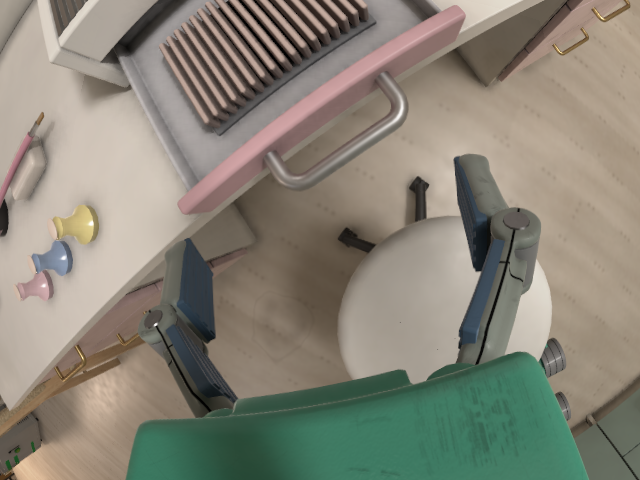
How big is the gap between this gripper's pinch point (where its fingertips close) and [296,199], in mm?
886

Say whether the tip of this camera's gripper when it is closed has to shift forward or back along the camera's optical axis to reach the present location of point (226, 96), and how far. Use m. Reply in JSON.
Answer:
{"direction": "forward", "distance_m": 0.062}

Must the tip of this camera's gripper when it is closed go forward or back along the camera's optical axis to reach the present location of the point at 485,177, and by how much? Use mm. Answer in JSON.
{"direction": "back", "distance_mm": 28}

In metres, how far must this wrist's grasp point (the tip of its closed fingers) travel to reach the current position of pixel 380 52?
0.101

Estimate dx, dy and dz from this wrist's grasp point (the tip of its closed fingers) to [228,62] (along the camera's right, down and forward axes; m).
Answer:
(-0.059, -0.106, 0.052)

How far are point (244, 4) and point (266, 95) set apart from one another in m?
0.079

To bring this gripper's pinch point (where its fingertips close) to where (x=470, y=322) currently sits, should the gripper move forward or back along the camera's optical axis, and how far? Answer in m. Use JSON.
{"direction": "back", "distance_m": 0.066}

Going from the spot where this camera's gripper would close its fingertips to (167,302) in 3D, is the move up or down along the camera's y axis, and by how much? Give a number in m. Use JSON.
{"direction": "down", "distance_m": 0.027}

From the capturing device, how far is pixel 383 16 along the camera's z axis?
17.5 centimetres

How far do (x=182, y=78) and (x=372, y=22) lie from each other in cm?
13.0

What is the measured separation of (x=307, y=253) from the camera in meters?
1.017

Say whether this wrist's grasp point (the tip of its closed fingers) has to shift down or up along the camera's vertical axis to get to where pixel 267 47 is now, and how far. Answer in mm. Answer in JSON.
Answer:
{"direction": "up", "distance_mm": 111}

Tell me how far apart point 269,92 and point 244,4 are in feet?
0.256

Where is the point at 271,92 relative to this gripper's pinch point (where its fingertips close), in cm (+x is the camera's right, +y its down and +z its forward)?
(-3.3, -8.9, 6.6)

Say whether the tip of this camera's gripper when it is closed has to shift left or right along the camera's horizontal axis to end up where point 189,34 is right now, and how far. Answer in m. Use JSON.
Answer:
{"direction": "left", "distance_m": 0.091}

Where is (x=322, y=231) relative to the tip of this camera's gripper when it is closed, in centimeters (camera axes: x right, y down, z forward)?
(0.6, -2.0, 87.2)

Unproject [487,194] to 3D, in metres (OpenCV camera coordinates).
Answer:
(0.052, -0.014, 0.090)

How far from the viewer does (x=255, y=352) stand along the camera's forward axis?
43.52 inches

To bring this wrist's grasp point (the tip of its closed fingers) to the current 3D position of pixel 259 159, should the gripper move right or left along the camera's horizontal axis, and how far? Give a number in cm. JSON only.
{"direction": "left", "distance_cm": 3.6}

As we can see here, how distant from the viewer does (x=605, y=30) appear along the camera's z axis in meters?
0.684
